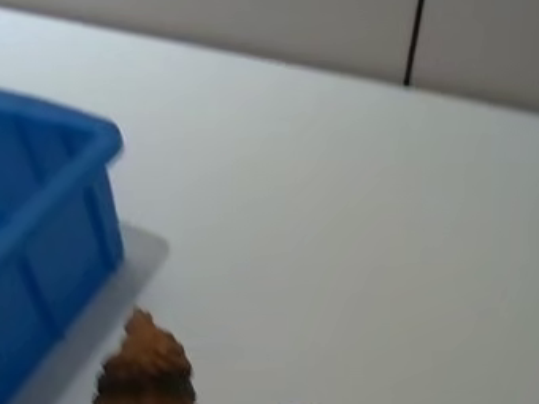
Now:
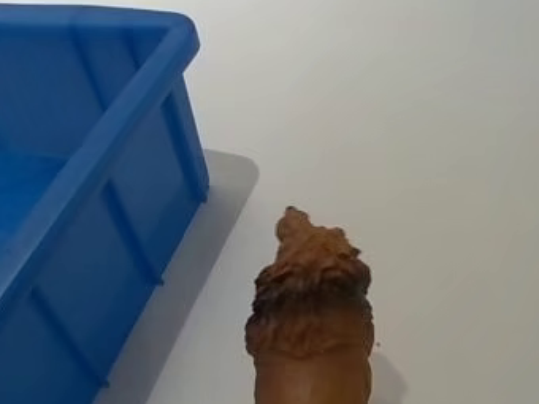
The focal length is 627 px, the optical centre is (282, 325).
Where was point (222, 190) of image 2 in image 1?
[135, 262]
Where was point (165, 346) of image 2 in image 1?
[56, 393]
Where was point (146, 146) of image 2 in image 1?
[63, 227]
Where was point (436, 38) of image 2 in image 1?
[343, 156]
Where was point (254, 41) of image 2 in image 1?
[190, 131]
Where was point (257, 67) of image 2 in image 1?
[188, 155]
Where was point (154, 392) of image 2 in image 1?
out of view
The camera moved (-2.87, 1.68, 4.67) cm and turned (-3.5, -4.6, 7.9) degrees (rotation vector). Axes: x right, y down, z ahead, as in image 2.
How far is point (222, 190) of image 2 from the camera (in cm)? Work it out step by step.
Match in image 1: (135, 262)
Lens distortion: small
Corrected for the turn = (135, 262) rotated by (3.5, 4.6, -7.9) degrees = (176, 242)
Parallax in y = 242 − 190 = 52 px
Pixels from centre = 242 − 325 = -83 px
Depth = (focal length × move down − pixels from centre × move ahead) / parallax = (627 × 1.68 − (-83) × 4.67) / 52 = (1053.36 − (-387.61)) / 52 = 1440.97 / 52 = 27.7 cm
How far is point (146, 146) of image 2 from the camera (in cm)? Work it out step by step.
Match in image 1: (63, 227)
Lens distortion: small
Corrected for the turn = (63, 227) rotated by (3.5, 4.6, -7.9) degrees = (102, 218)
Parallax in y = 218 − 146 = 72 px
Pixels from centre = 218 − 325 = -107 px
Depth = (focal length × move down − pixels from centre × move ahead) / parallax = (627 × 1.68 − (-107) × 4.67) / 72 = (1053.36 − (-499.69)) / 72 = 1553.05 / 72 = 21.6 cm
